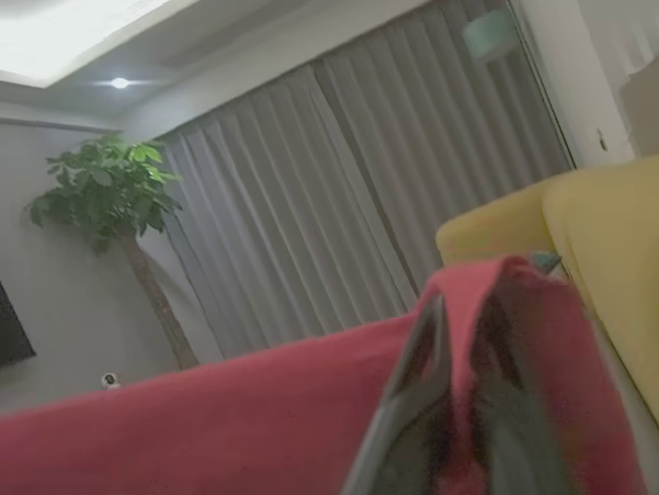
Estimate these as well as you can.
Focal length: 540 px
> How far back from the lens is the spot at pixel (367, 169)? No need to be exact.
4.0 meters from the camera.
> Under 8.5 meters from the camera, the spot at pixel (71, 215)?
yes
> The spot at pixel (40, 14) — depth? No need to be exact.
Around 3.3 meters.
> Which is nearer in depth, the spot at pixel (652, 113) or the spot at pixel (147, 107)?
The spot at pixel (652, 113), it seems.
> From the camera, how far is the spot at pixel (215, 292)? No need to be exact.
About 4.5 meters from the camera.
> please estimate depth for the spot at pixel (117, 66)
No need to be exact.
Looks like 4.0 meters.
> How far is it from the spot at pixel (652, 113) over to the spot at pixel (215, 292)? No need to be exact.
Close to 3.7 meters.
